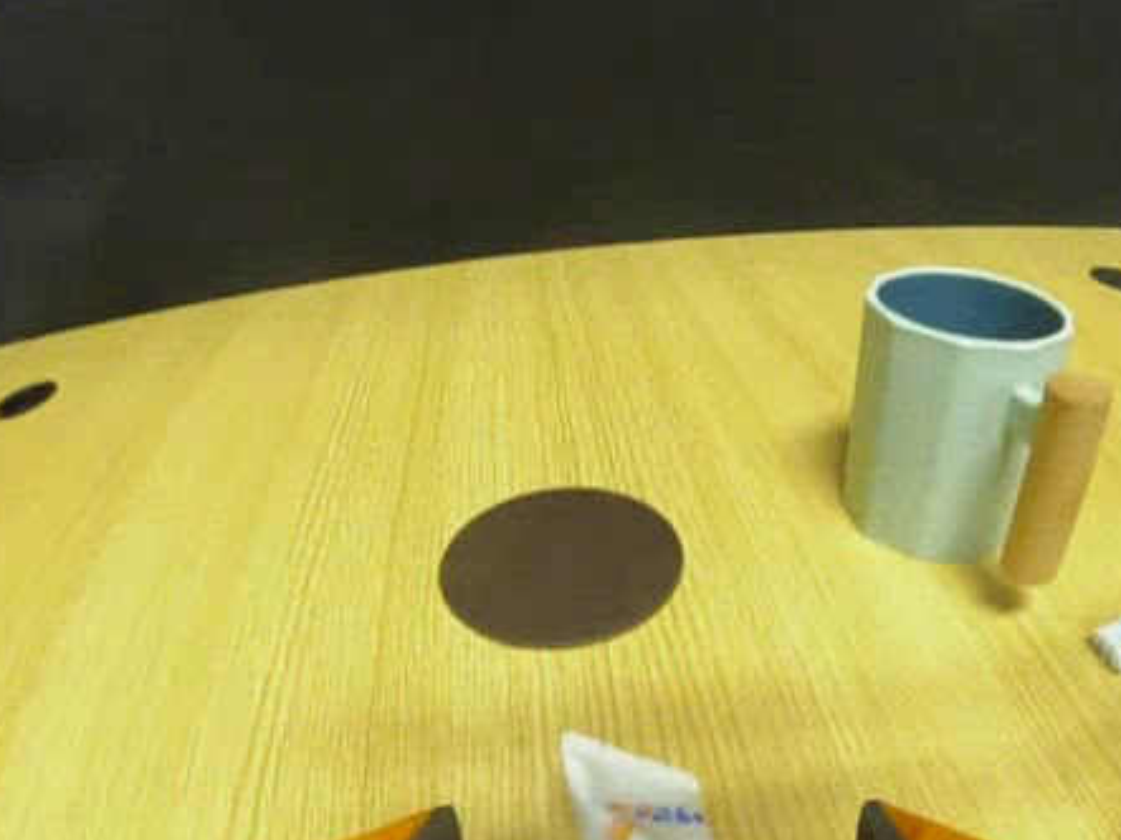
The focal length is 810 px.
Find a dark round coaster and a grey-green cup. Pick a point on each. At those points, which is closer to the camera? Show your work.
Dark round coaster: at (568, 555), depth ≈ 30.0 cm
Grey-green cup: at (962, 345), depth ≈ 22.7 cm
Comparison: 22.7 < 30.0
Answer: grey-green cup
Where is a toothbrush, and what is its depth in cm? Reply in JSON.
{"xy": [1119, 636], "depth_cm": 23.7}
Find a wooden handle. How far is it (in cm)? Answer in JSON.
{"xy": [1074, 416], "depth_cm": 19.8}
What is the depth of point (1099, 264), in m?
0.537
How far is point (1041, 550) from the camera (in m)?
0.231
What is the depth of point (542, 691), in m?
0.246
